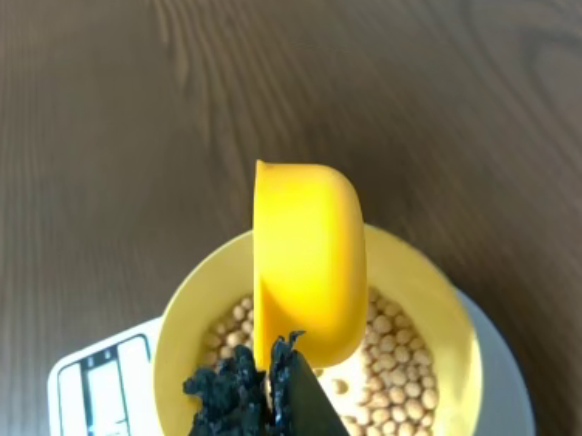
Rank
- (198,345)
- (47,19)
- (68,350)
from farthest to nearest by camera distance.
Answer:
(47,19) → (68,350) → (198,345)

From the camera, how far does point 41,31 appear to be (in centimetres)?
47.7

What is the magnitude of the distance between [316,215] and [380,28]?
0.32m

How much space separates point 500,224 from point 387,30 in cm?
19.3

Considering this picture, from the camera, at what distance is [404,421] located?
199 mm

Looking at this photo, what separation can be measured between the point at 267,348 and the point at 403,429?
100mm

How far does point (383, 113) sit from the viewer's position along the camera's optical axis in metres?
0.36

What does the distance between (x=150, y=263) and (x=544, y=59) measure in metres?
0.30

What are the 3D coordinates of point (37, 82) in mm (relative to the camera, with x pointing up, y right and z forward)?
(122, -227, 431)

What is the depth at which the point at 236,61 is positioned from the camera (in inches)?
16.16

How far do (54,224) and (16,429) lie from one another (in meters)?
0.14

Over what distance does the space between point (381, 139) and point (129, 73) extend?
0.23 m

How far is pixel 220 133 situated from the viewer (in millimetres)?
366

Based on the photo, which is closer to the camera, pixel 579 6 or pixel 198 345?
pixel 198 345

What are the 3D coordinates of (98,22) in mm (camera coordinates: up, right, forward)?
(190, -187, 471)

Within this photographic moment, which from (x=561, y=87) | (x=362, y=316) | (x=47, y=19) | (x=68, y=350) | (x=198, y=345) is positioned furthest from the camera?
(x=47, y=19)

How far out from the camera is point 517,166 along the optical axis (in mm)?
319

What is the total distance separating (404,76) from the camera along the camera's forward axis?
1.231ft

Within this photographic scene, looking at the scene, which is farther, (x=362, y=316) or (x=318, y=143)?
(x=318, y=143)

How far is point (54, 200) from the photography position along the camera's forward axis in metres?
0.35

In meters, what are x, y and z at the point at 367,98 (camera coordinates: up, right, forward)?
(0.086, 0.054, 0.367)

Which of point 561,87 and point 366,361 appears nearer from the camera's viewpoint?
point 366,361

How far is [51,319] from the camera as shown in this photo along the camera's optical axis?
0.30 m
